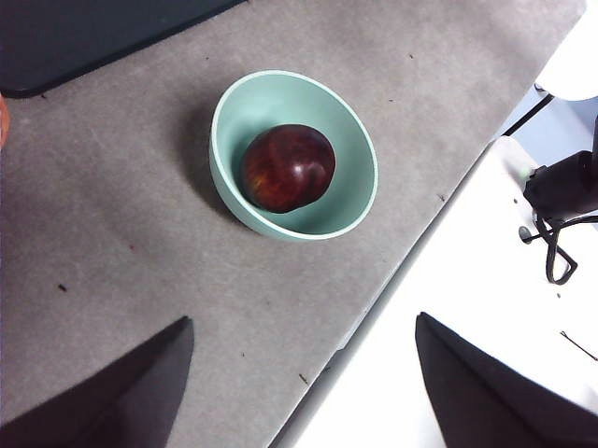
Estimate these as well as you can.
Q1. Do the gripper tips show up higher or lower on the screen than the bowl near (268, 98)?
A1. lower

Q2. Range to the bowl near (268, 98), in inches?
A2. 12.3 inches

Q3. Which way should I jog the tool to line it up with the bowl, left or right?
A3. left

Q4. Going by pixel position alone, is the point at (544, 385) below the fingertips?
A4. yes

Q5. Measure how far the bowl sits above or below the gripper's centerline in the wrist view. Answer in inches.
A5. up by 1.9 inches

